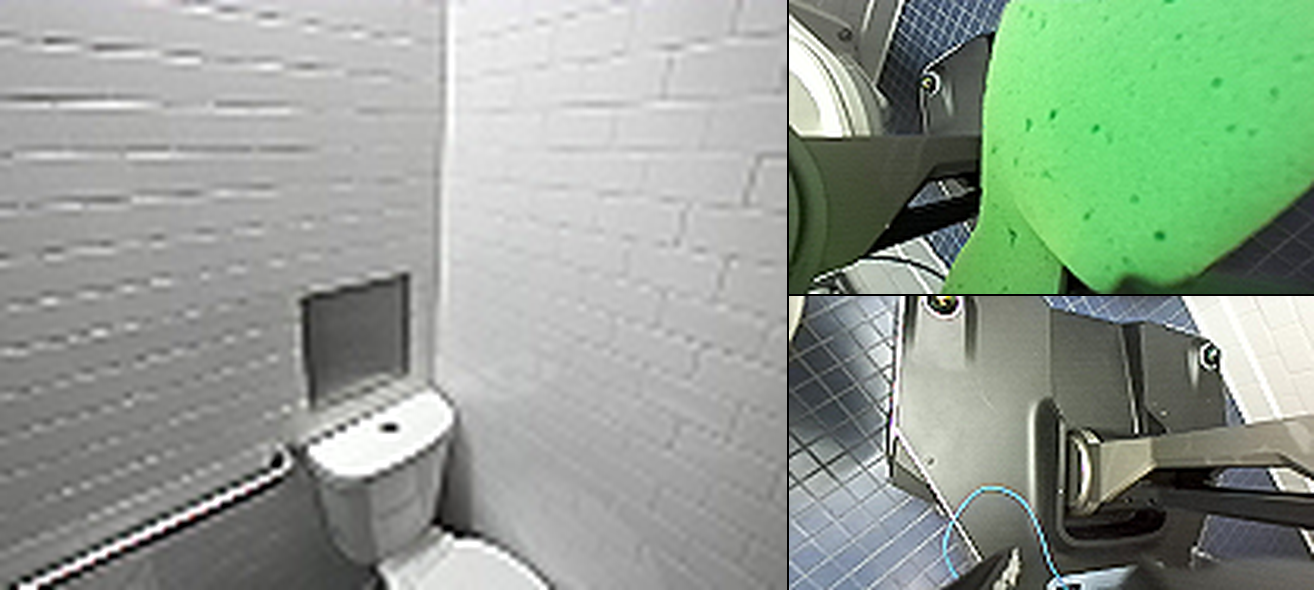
Query: Distance of the surface at (949, 254) relative to the surface at (893, 14)? Report lengths in centimeters. Just the number.
Result: 98.7
Query: Distance of the surface at (959, 111) relative to the surface at (934, 45)? Report lengths in centimeters. Just the number.
Result: 57.7
Query: Distance of the surface at (922, 17) relative to the surface at (877, 26)? Report lengths in centimeters. Just the number.
Result: 19.4
